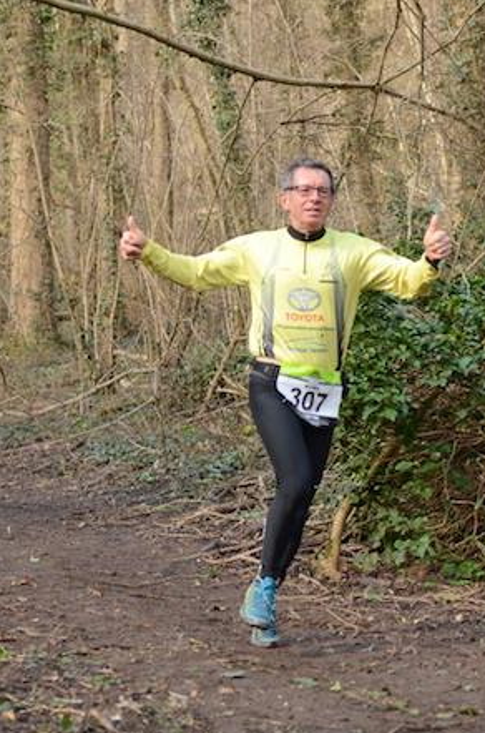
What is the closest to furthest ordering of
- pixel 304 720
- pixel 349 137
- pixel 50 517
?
pixel 304 720 → pixel 50 517 → pixel 349 137

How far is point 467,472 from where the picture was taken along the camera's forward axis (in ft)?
24.8

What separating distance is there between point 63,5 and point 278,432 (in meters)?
2.57

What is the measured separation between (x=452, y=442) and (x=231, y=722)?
302cm

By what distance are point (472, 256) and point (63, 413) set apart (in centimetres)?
635

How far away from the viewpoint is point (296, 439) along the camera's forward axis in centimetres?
623

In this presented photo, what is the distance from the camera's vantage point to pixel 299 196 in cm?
626

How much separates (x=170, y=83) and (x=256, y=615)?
7.80 meters

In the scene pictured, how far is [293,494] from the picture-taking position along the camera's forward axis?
620 centimetres

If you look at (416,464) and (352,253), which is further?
(416,464)

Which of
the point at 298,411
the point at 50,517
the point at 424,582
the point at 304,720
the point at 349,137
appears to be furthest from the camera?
the point at 349,137

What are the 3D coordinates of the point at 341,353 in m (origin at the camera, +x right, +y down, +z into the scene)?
(0.43, -0.06, 6.35)

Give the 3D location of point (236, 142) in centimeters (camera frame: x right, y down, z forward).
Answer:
(-5, -181, 1171)

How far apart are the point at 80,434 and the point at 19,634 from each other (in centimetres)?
687

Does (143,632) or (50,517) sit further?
(50,517)

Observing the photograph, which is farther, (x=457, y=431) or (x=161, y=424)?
(x=161, y=424)

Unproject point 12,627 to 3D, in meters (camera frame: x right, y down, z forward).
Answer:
(-0.98, 1.11, 6.22)

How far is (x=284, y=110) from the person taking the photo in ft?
38.4

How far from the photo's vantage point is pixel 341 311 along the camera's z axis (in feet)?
20.7

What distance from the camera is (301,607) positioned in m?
7.14

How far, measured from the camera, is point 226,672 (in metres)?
5.64

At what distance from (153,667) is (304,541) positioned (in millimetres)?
2614

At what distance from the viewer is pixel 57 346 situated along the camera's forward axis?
64.1 ft
